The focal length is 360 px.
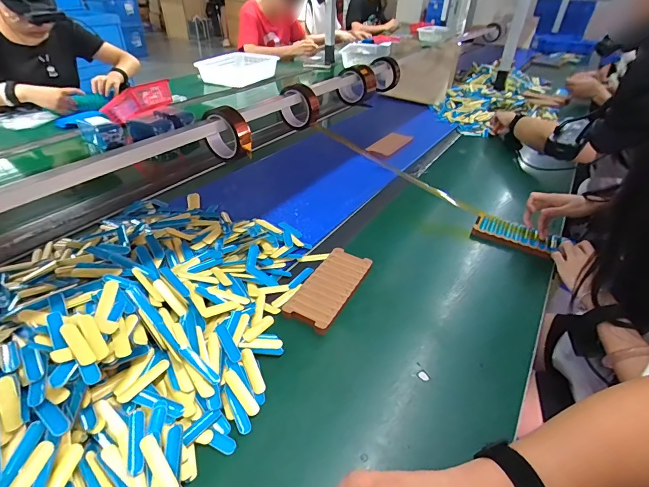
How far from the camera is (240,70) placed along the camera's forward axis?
190.0 centimetres

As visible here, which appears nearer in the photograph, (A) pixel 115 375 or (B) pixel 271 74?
(A) pixel 115 375

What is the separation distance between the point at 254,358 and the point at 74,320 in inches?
8.27

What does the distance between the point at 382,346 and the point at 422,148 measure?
2.501 ft

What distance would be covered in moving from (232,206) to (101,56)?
1.276 metres

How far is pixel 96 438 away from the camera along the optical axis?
0.368 meters

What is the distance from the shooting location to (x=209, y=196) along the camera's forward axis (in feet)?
2.730

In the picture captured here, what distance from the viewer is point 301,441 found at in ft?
1.330

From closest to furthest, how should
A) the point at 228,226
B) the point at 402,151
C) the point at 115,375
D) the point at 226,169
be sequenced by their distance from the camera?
the point at 115,375 → the point at 228,226 → the point at 226,169 → the point at 402,151

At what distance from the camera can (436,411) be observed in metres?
0.439

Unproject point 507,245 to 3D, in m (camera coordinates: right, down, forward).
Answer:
(0.368, 0.003, 0.728)

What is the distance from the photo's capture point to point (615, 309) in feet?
1.825

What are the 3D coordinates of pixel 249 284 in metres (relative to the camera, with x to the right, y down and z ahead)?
(-0.120, 0.066, 0.578)

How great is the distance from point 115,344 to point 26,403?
0.085 meters

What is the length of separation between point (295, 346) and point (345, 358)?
0.070 meters

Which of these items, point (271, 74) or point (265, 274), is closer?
point (265, 274)

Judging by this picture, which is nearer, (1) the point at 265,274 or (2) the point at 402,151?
(1) the point at 265,274

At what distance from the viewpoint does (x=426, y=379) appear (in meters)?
0.471

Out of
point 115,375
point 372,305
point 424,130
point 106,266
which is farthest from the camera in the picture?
point 424,130

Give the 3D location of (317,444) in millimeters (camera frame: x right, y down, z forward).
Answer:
(-8, 224, 404)

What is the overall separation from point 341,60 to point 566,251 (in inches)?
78.85

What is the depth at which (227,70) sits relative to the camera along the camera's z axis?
1.892 metres

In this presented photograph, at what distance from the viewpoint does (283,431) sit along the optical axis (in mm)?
411
